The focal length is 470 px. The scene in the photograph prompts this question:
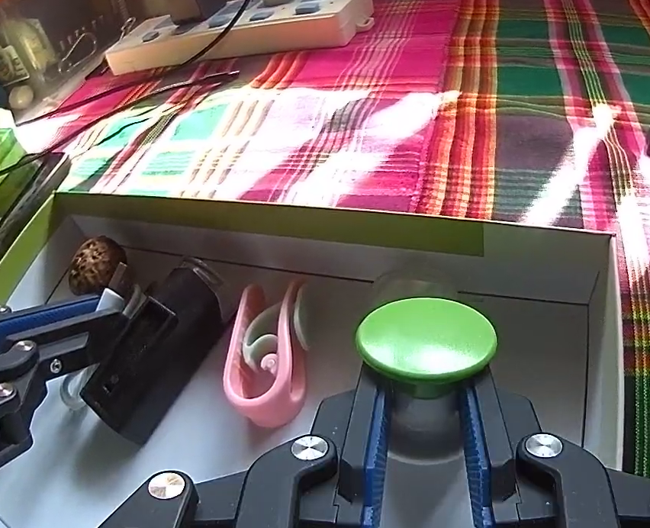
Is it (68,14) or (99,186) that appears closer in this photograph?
(99,186)

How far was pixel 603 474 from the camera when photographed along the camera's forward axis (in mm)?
63

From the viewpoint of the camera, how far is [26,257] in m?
0.196

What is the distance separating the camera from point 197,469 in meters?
0.139

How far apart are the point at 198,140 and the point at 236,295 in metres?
0.127

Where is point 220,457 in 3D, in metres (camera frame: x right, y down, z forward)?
(-0.035, 0.061, 0.139)

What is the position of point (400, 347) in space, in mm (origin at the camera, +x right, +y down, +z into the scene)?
(17, 19, 104)

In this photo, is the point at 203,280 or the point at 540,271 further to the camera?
the point at 203,280

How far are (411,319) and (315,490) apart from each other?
0.164ft

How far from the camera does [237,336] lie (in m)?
0.145

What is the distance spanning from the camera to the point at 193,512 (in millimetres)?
69

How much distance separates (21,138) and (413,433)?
1.510ft

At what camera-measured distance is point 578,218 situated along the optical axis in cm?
16.1

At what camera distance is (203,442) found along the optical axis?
144 mm

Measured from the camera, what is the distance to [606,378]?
9.7 cm

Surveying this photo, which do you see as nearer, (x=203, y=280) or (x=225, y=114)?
(x=203, y=280)

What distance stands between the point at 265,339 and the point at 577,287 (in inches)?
3.87

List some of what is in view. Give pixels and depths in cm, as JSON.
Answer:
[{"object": "walnut", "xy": [93, 256], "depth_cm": 18.3}]
